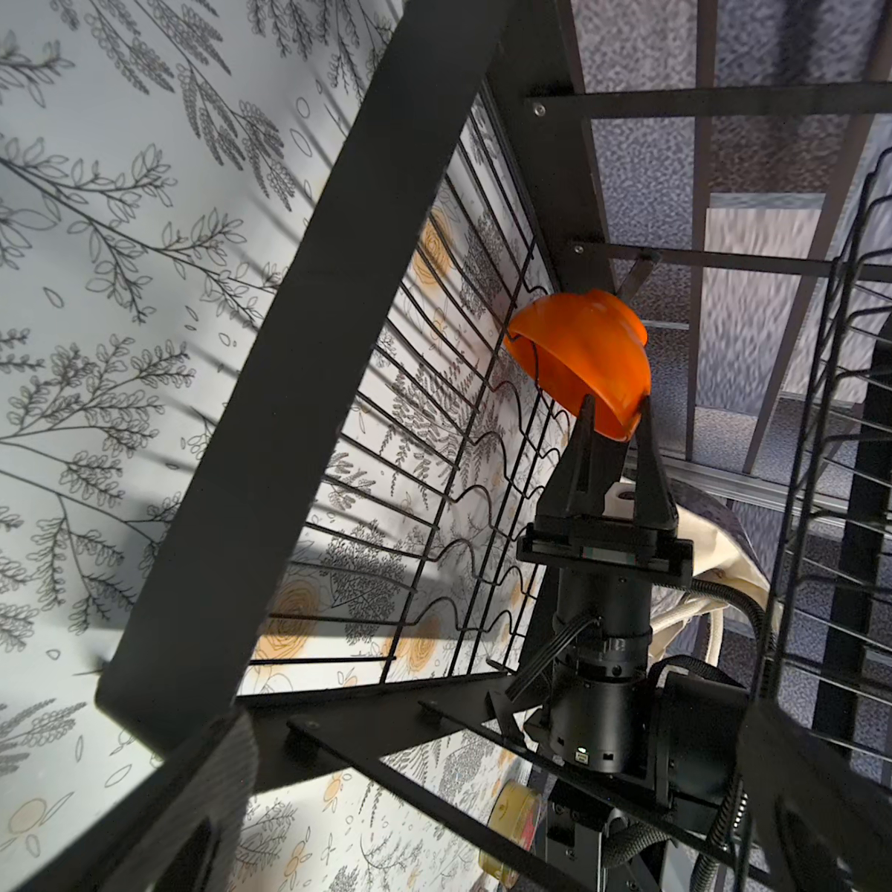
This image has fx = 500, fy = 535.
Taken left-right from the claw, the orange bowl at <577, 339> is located 5cm to the right.
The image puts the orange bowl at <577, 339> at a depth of 29cm.
